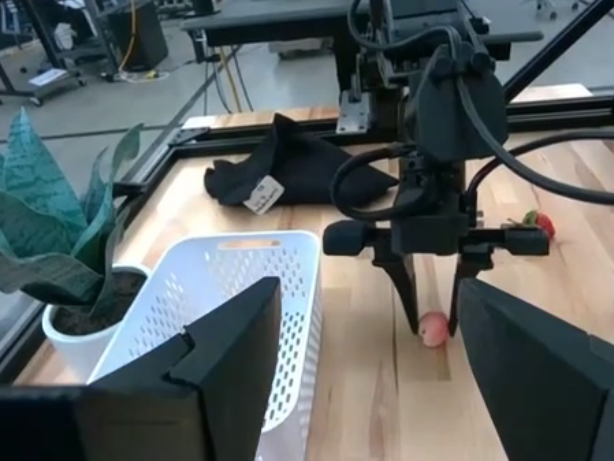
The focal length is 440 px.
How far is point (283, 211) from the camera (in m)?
0.815
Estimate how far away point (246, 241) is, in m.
0.510
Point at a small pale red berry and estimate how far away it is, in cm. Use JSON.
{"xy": [432, 327], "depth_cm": 49.9}
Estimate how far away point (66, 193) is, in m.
0.414
